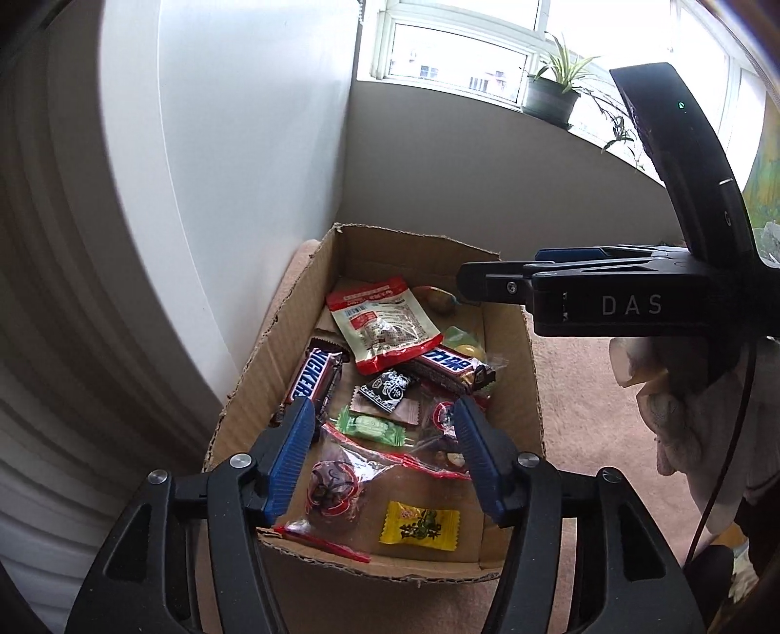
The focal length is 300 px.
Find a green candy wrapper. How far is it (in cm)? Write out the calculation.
Pixel: (361, 425)
Edge pixels: (338, 418), (405, 439)
Size in the image = sqrt((405 - 338)**2 + (439 - 418)**2) = 70 px
Real size ~ 4.9 cm
Depth = focal length * real size / size in the image = 300 * 4.9 / 70 = 21.0 cm
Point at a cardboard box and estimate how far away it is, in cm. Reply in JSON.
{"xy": [353, 254], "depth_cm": 29.3}
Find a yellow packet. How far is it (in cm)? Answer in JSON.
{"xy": [407, 525], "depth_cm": 14.7}
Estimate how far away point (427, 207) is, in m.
0.75
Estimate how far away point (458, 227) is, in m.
0.79
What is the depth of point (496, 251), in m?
0.84
